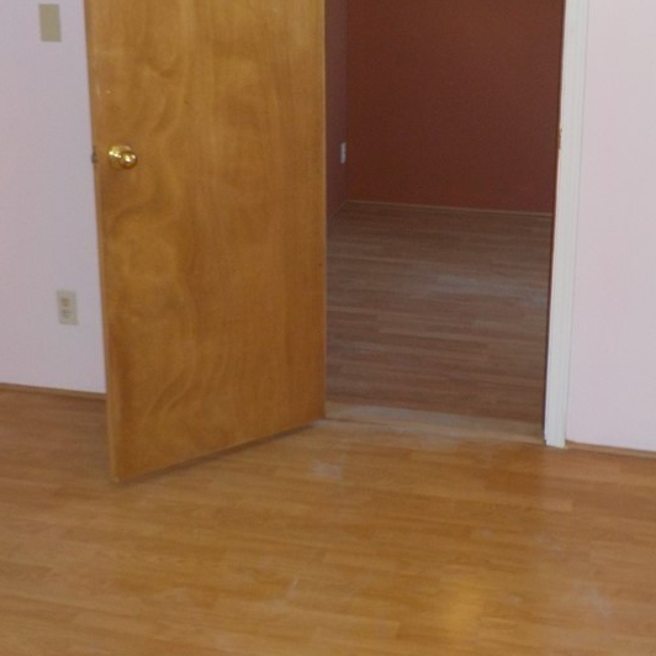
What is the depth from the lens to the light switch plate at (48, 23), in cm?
334.7
